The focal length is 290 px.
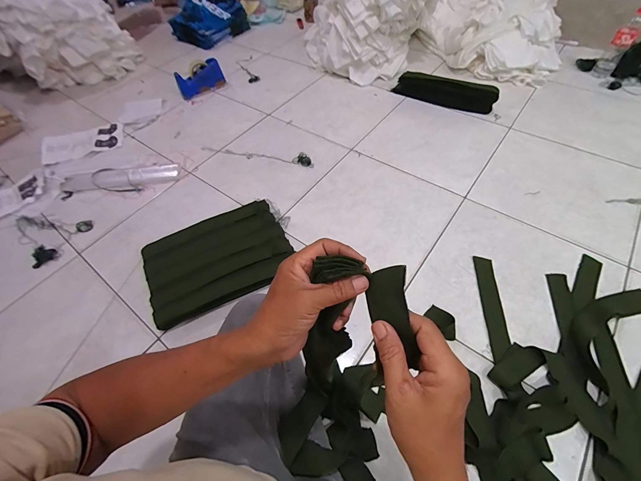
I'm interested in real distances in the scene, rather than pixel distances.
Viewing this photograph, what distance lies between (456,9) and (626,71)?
741mm

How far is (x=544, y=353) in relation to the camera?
1.943ft

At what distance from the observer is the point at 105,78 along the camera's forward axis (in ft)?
4.536

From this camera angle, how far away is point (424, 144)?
3.304 feet

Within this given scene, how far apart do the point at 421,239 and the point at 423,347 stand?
1.905 ft

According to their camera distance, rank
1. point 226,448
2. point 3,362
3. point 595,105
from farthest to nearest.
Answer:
point 595,105, point 3,362, point 226,448

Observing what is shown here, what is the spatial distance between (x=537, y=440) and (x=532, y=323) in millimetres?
227

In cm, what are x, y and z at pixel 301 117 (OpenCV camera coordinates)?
(-7.6, -48.9, 114.7)

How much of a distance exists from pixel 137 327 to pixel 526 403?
0.848m

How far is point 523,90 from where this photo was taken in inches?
45.34

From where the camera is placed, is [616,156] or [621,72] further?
[621,72]

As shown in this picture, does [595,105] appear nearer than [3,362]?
No

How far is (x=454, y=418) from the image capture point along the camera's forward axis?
210 mm

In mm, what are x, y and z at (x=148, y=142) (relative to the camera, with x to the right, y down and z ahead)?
(-669, -382, 1126)

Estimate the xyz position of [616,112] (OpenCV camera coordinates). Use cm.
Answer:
(106.6, -46.2, 104.2)

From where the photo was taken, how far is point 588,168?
2.905 ft

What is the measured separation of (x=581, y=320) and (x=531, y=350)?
0.140 metres

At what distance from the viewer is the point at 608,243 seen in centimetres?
73.5

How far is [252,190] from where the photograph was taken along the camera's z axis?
92.3cm

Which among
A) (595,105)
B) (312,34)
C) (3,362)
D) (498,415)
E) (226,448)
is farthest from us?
(312,34)

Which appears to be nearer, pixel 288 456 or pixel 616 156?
pixel 288 456

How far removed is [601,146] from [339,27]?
101.3 cm

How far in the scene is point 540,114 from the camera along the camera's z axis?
3.480ft
